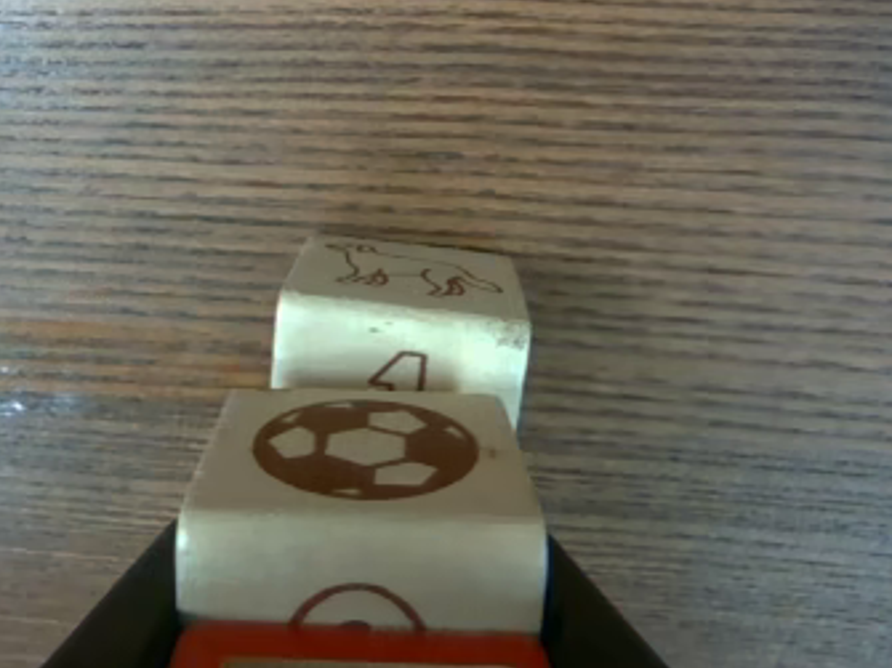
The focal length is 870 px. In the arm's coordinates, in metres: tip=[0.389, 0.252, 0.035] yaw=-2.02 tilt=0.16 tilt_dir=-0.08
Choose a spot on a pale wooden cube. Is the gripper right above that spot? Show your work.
Pale wooden cube: pixel (358, 522)
Where the gripper would land: (376, 385)
Gap right in the image ≈ 0.001 m
Gap up in the image ≈ 0.016 m, ignoring height (the point only appears below the landing spot because of the viewpoint)
Image right, in the arm's axes = (cos(yaw), sin(yaw)) = (cos(-2.02), sin(-2.02)) = (-0.434, -0.901)
Image up, in the arm's axes = (-sin(yaw), cos(yaw)) = (0.901, -0.434)
Move = gap right * image right + gap up * image up = 0.001 * (-0.434, -0.901) + 0.016 * (0.901, -0.434) = (0.014, -0.008) m
New position = tip + move = (0.389, 0.252) + (0.014, -0.008) = (0.403, 0.244) m
Length of the move = sqrt(0.014^2 + (-0.008)^2) = 0.016 m
Lined up (within 0.02 m)? 0.016 < 0.02, so yes
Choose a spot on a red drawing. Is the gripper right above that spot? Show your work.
Red drawing: pixel (376, 264)
Where the gripper would land: (376, 385)
Gap right in the image ≈ 0.000 m
Gap up in the image ≈ 0.025 m
Image right, in the arm's axes = (cos(yaw), sin(yaw)) = (cos(-2.02), sin(-2.02)) = (-0.434, -0.901)
Image up, in the arm's axes = (-sin(yaw), cos(yaw)) = (0.901, -0.434)
Move = gap right * image right + gap up * image up = 0.000 * (-0.434, -0.901) + 0.025 * (0.901, -0.434) = (0.023, -0.011) m
New position = tip + move = (0.389, 0.252) + (0.023, -0.011) = (0.412, 0.241) m
Length of the move = sqrt(0.023^2 + (-0.011)^2) = 0.025 m
Lined up (within 0.02 m)? 0.025 >= 0.02, so no
